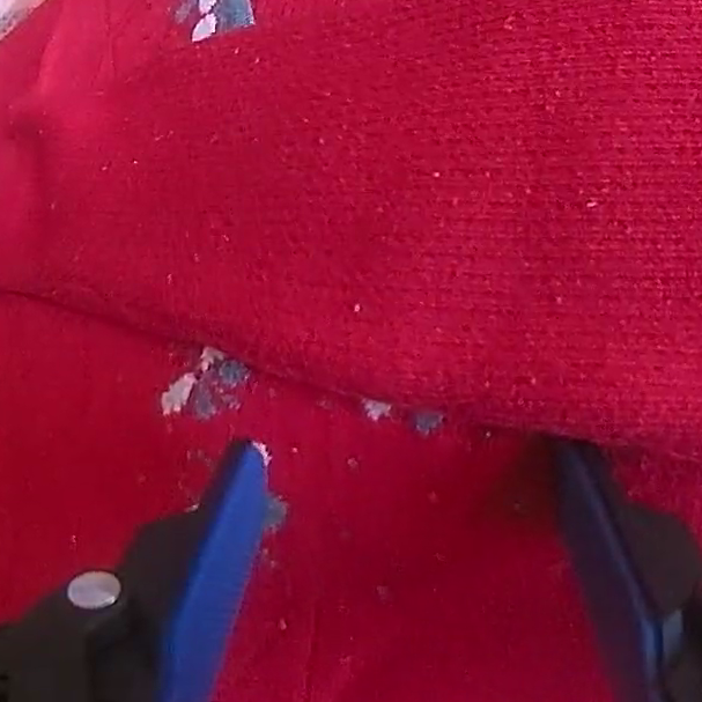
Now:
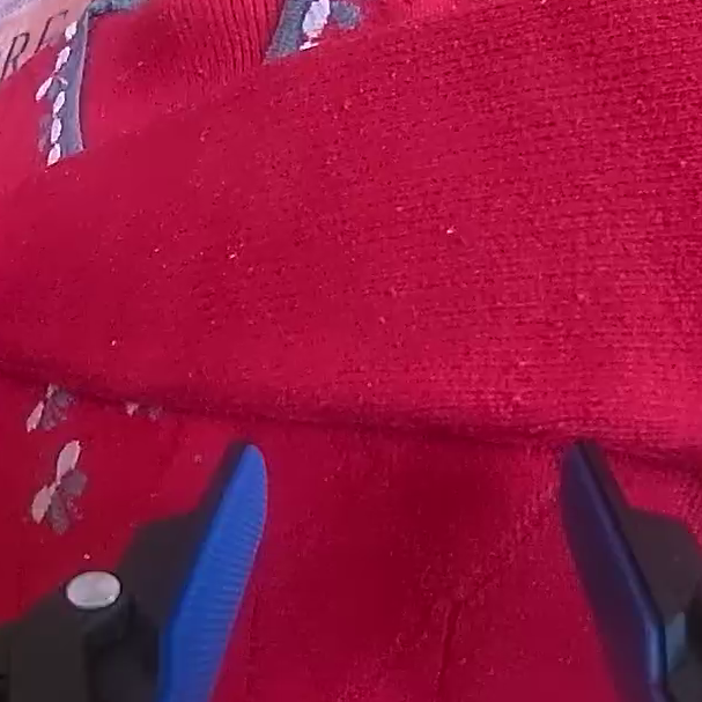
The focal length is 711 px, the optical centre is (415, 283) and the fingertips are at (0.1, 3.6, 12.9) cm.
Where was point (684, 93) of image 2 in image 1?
out of view
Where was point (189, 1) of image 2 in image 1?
out of view
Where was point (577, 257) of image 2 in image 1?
out of view
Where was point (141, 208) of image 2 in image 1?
[396, 114]
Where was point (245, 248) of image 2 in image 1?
[613, 195]
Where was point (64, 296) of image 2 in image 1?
[239, 228]
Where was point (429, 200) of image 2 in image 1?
out of view
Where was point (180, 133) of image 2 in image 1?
[465, 15]
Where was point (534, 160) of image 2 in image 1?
out of view
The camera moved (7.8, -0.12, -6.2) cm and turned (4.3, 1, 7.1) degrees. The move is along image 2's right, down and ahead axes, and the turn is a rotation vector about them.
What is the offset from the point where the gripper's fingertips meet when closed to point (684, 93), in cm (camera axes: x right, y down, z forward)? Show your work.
Match in image 1: out of view, so can't triangulate
Estimated depth ≈ 14.3 cm
Right of the camera ≈ 5.9 cm
Down from the camera ≈ -4.1 cm
Offset = (right, down, depth) - fingertips = (5.9, -4.1, 14.3) - (0.1, 3.6, 12.9) = (5.8, -7.7, 1.4) cm
Between the fingers? no
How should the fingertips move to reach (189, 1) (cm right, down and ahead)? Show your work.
Match in image 1: out of view, so can't triangulate
Estimated depth ≈ 23.3 cm
Right of the camera ≈ -8.2 cm
Down from the camera ≈ -10.2 cm
Offset = (right, down, depth) - fingertips = (-8.2, -10.2, 23.3) - (0.1, 3.6, 12.9) = (-8.3, -13.8, 10.4) cm
Between the fingers? no
